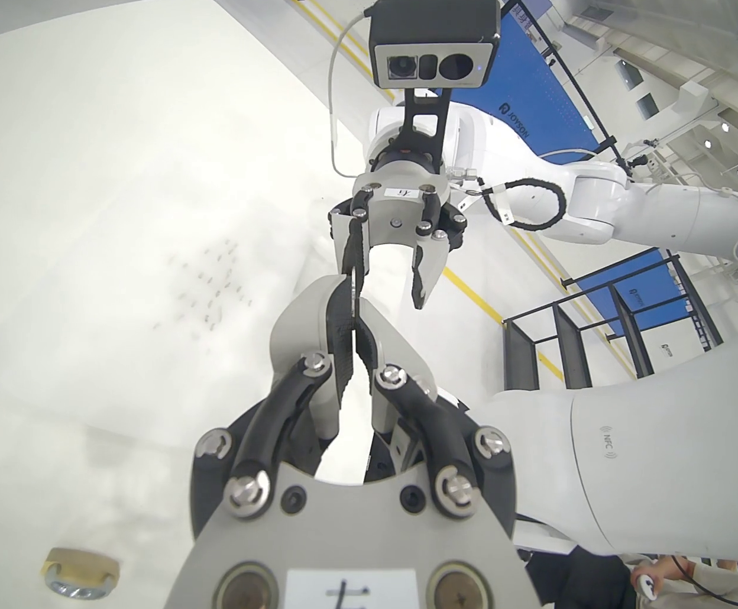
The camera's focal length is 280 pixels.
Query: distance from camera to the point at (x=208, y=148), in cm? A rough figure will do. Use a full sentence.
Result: Looking through the camera, the point at (x=208, y=148) is about 34 cm away.
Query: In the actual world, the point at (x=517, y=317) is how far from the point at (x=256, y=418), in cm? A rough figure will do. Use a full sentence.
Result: The distance of the point at (x=517, y=317) from the point at (x=256, y=418) is about 257 cm.
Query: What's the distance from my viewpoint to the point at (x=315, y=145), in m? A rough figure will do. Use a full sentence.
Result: The distance between the lens and the point at (x=315, y=145) is 0.50 m.
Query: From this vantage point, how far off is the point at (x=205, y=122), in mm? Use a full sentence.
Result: The depth of the point at (x=205, y=122) is 357 mm.
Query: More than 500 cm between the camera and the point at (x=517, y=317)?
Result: no
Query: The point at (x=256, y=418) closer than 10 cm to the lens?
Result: yes
